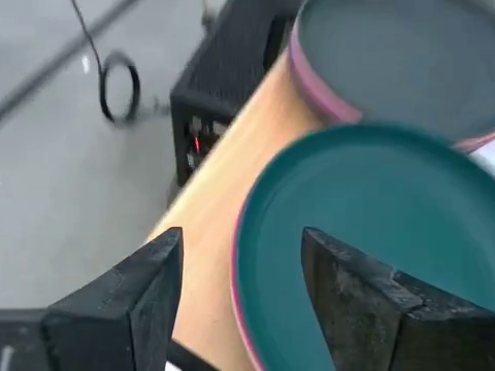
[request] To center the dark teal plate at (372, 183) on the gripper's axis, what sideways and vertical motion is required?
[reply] right 10.3 cm, then down 2.4 cm
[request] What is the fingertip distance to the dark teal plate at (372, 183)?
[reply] ~17.0 cm
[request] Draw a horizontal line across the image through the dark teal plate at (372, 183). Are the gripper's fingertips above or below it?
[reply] below
